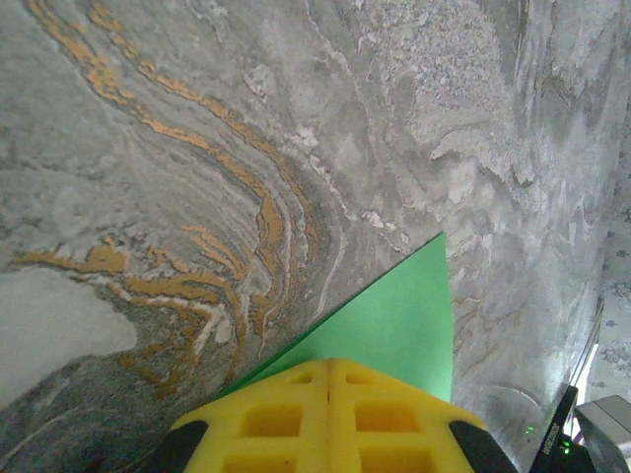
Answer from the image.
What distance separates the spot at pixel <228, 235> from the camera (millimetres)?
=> 72
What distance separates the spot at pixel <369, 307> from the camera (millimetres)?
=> 108
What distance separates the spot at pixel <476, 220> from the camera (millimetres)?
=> 160
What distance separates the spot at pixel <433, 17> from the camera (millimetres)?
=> 112
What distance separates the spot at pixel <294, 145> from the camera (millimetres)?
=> 80
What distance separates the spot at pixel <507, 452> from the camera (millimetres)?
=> 266
